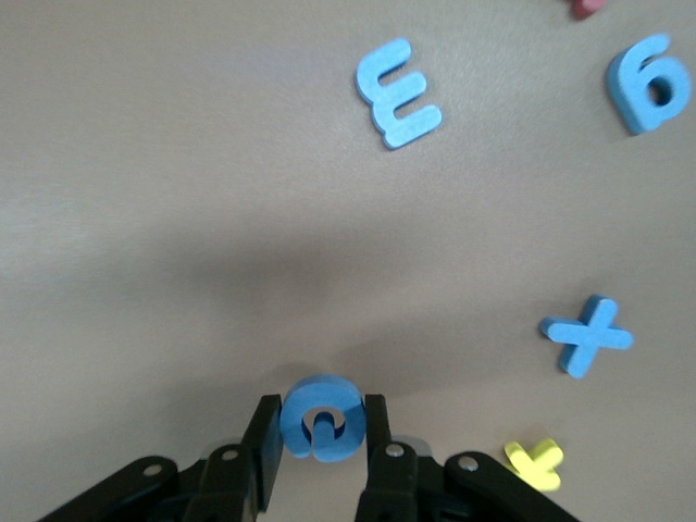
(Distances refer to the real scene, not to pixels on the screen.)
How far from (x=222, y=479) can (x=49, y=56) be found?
0.171 meters

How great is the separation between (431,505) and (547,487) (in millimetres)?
120

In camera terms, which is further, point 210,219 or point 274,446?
point 210,219

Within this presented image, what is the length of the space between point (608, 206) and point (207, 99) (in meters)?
0.173

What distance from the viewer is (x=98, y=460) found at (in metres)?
0.194

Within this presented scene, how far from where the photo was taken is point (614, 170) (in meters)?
0.176

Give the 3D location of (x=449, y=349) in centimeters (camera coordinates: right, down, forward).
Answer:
(4.4, 3.9, 18.8)

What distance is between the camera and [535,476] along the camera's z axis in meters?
0.191

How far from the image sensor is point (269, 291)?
182mm

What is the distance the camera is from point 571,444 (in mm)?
198

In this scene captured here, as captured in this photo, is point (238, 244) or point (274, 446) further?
point (238, 244)

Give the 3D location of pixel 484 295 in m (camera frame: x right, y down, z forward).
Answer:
(0.059, 0.014, 0.184)

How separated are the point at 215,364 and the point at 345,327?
6.0 centimetres

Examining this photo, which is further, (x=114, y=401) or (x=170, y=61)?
(x=114, y=401)

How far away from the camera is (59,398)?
189mm

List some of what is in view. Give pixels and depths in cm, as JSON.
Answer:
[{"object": "round blue letter", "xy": [322, 419], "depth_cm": 15.2}, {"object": "yellow letter", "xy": [534, 463], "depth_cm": 19.0}]

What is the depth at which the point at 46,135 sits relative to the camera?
169mm

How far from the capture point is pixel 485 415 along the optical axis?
19.4cm
